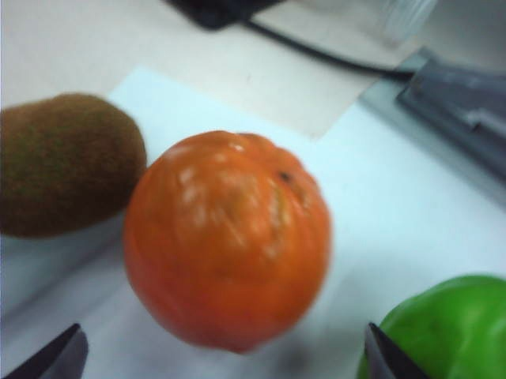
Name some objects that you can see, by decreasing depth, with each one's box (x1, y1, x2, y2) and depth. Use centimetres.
1. brown kiwi: [0, 94, 146, 238], 13.3 cm
2. green bell pepper: [380, 276, 506, 379], 10.9 cm
3. orange tomato: [124, 131, 330, 352], 9.9 cm

